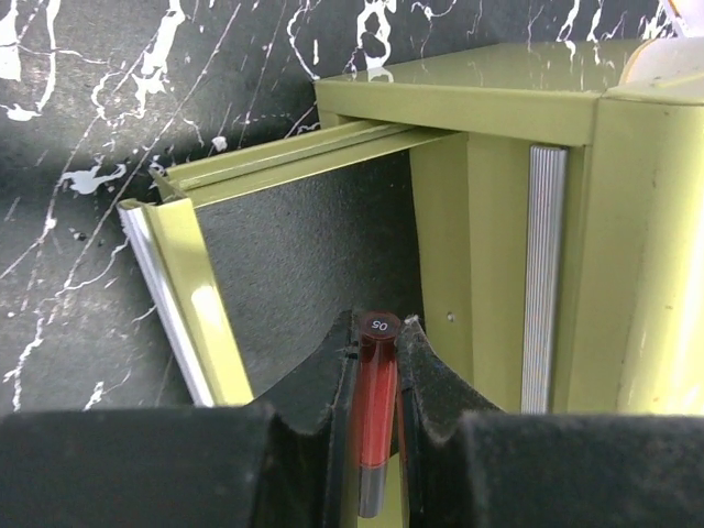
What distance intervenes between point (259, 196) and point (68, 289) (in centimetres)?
8.6

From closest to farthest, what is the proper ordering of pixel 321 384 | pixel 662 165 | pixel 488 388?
pixel 321 384 < pixel 662 165 < pixel 488 388

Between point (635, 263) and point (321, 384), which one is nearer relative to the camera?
point (321, 384)

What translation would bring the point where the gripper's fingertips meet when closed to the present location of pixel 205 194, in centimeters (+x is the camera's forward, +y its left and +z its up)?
(1.1, 5.7, 4.2)

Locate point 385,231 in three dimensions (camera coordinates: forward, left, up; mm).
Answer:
(264, -19, 18)

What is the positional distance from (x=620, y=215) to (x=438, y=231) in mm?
126

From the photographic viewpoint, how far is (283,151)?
7.32 inches

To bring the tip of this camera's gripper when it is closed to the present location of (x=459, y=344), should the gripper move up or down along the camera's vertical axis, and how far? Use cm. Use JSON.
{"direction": "down", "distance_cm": 2.8}

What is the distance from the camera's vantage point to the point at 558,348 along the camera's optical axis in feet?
0.572

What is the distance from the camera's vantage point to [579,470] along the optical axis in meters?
0.030

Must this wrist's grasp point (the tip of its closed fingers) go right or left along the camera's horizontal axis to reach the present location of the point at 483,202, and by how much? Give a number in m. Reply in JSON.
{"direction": "right", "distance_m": 0.046}

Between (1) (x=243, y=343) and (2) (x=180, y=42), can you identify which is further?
(1) (x=243, y=343)

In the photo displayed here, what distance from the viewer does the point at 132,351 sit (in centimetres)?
22.2

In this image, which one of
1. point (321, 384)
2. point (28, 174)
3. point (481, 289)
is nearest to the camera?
point (321, 384)

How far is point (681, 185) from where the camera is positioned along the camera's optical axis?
4.55 inches

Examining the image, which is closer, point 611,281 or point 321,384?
point 321,384

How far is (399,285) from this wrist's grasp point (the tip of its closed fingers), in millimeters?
135

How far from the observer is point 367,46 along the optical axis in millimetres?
247

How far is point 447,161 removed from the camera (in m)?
0.224

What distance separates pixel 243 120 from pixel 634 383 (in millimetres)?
190

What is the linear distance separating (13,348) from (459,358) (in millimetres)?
216

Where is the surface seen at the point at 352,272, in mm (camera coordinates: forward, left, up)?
(262, -1, -5)

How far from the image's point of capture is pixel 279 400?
0.264 feet

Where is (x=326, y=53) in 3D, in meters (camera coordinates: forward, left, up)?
(0.234, 0.012, 0.103)

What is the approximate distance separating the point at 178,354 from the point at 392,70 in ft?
0.536

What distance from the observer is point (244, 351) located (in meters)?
0.244

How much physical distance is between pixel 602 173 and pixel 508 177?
0.146 ft
